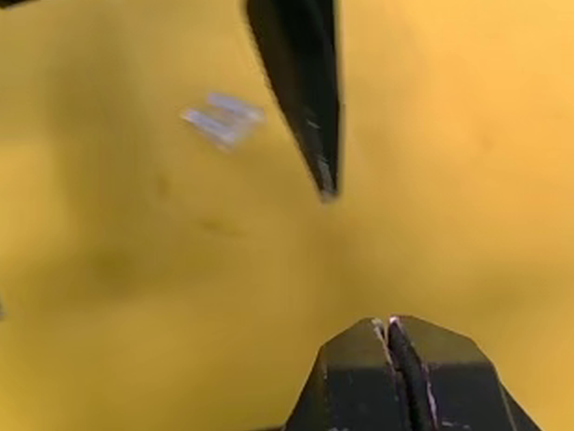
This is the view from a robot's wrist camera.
Query: Could you estimate how far the spot at pixel (309, 400) is from the camera, in centimetres? A rough figure will do. Leave out the unit.
Result: 7
Query: Could you estimate how far the spot at pixel (340, 383) is from the camera, in centimetres? A rough figure will do. Leave out the unit.
Result: 7
Query: Could you estimate how far the spot at pixel (394, 409) is from the camera, in centimetres? A rough figure will do. Leave out the unit.
Result: 7
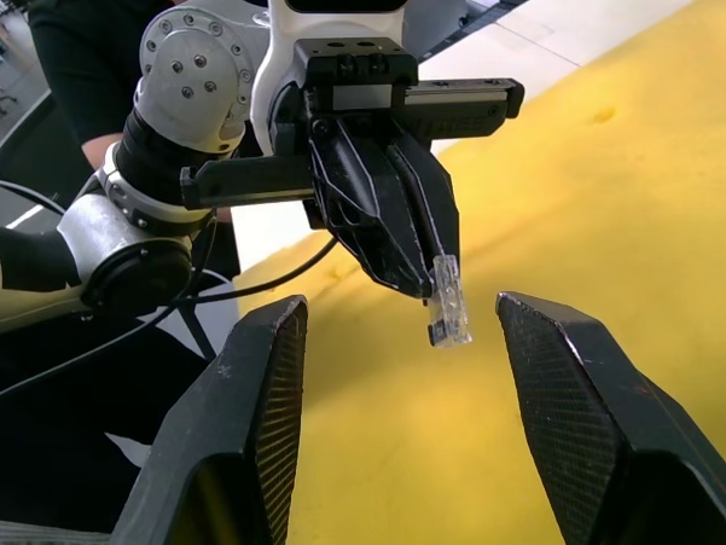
Query: Could you estimate how far the spot at pixel (260, 117) is from the camera, in centimetres? A rough figure will do. Leave out the unit.
Result: 18
Query: Could you estimate how far the spot at pixel (629, 369) is from the camera, in centimetres? A rough figure will do. Leave out the unit.
Result: 7
Query: Could you estimate how far the spot at pixel (383, 138) is from the camera, in centimetres? A rough figure will do. Leave out the unit.
Result: 14
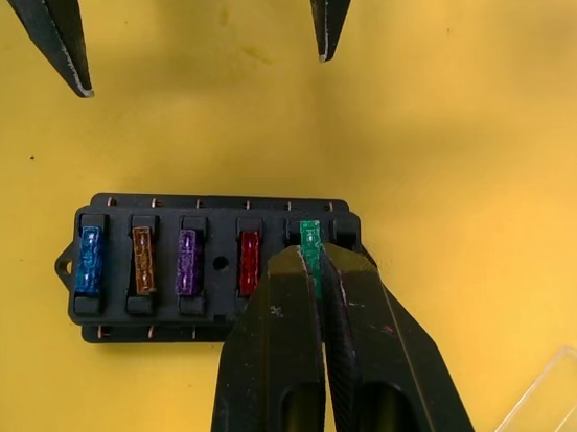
Query: Could you estimate how far the spot at pixel (153, 240) is from the camera, in centimetres? A rough figure will do. Leave out the unit.
Result: 12
Query: Could you estimate how far the spot at pixel (249, 79) is from the camera, in centimetres? A rough figure will do. Leave out the unit.
Result: 17
Query: Could you estimate how far the spot at pixel (451, 388) is from the camera, in centimetres? A rough figure will do. Leave out the unit.
Result: 6
